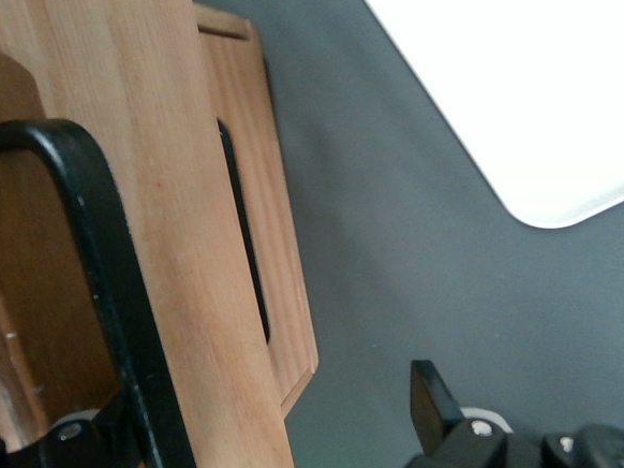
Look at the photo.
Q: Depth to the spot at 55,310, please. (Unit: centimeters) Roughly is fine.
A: about 14 cm
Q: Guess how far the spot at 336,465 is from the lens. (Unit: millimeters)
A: about 486 mm
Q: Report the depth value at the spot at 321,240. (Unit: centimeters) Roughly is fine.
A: about 40 cm
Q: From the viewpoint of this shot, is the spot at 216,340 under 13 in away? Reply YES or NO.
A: YES
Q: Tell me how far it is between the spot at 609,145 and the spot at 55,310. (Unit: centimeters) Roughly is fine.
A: about 34 cm
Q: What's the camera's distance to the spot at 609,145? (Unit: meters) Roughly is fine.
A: about 0.29 m
